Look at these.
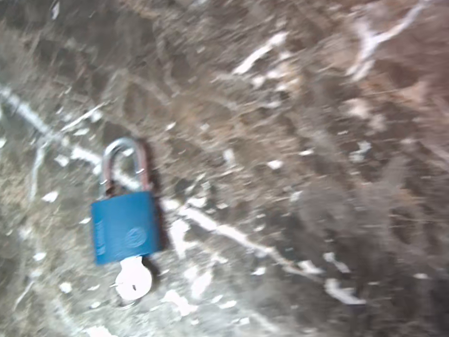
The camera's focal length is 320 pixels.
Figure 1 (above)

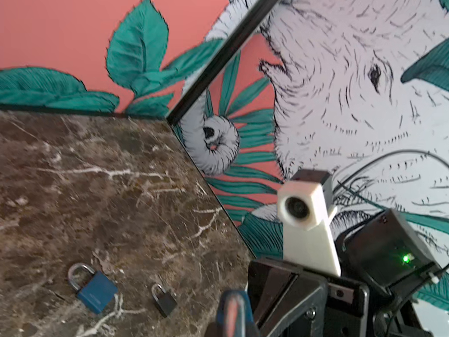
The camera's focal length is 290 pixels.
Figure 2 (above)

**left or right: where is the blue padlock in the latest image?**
left

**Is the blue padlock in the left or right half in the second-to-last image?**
left

